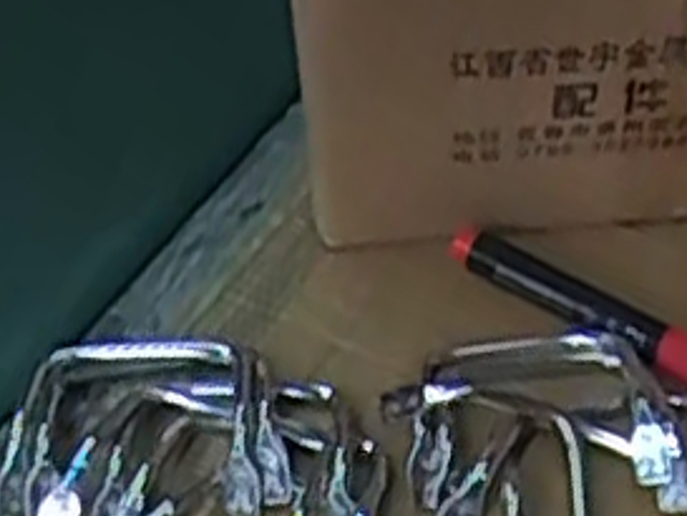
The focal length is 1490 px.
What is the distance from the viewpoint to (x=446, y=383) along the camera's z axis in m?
0.559

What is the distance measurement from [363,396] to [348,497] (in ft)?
0.163

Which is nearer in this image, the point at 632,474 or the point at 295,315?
the point at 632,474

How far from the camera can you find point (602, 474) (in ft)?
1.786

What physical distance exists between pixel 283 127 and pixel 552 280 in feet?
0.547

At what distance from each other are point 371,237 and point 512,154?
0.073 m

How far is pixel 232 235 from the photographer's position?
647mm

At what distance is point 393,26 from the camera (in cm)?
56.1

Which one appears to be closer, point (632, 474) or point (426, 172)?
point (632, 474)

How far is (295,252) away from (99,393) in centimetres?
10.6

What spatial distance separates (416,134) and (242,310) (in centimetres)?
10.3

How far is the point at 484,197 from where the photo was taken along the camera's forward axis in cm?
61.9

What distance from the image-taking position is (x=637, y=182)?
2.018 ft

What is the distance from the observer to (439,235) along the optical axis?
0.631m

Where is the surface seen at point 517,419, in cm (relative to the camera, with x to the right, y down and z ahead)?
(6.4, 5.9, 54.6)

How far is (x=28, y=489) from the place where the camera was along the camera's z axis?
54.9cm

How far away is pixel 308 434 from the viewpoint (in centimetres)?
55.9

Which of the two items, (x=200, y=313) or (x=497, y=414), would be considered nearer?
(x=497, y=414)

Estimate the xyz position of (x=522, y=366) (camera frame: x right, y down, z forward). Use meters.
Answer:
(0.069, 0.042, 0.571)

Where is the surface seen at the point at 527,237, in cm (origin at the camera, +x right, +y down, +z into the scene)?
(7.9, -0.9, 63.4)

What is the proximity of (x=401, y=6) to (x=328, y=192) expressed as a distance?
10.1cm
